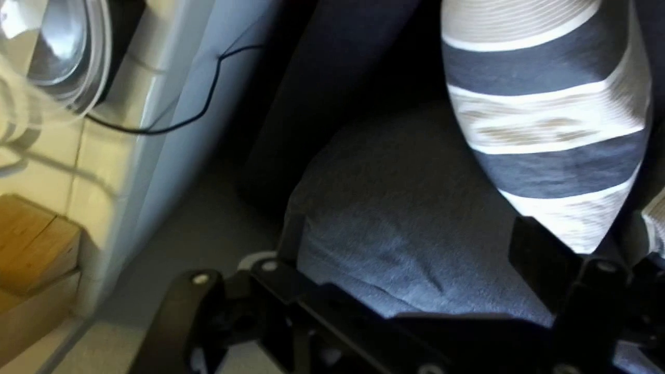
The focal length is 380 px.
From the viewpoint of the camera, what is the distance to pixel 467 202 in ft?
1.545

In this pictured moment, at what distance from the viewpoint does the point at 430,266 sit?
47.1 cm

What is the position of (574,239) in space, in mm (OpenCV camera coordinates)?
(276, 59, 441)

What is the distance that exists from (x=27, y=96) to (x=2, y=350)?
240 millimetres

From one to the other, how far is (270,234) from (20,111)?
0.470m

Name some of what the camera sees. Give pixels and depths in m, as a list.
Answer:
- dark couch cushion (405, 224): 0.480 m
- wooden knife block (39, 243): 0.405 m

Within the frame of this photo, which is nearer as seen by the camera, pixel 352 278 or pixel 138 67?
pixel 138 67

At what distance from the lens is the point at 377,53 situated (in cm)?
54.4

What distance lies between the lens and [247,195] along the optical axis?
0.733 m

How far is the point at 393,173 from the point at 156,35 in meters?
0.327

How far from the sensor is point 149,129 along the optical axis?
0.346 meters

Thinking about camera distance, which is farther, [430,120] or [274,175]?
[274,175]

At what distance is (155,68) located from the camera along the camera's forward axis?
31.0cm

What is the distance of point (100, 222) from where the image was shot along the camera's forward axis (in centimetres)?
42.2

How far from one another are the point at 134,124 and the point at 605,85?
425 mm

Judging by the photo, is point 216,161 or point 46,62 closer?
point 46,62

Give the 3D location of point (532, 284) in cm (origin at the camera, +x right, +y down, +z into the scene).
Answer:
(7.4, 3.6, 14.3)

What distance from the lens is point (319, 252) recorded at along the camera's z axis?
568mm
